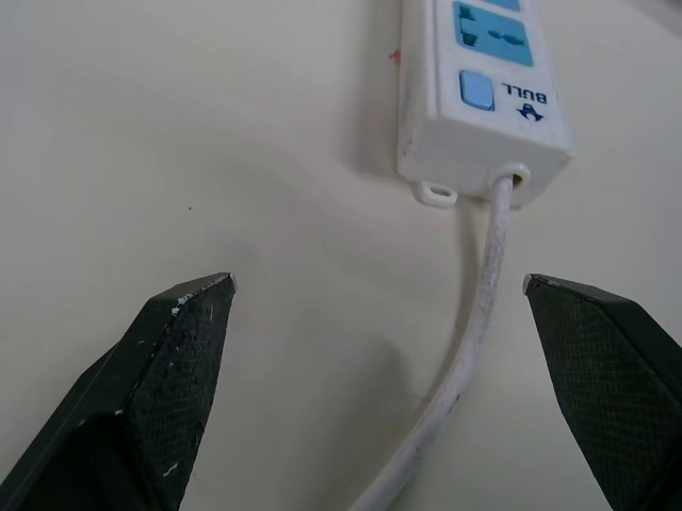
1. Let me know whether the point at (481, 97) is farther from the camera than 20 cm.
No
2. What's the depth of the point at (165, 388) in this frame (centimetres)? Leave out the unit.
6.5
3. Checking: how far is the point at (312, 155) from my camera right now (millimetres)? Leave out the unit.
155
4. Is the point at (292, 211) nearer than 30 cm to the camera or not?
Yes
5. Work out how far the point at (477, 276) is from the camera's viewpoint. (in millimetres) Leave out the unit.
145
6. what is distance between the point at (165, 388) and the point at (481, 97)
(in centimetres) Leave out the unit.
12.9
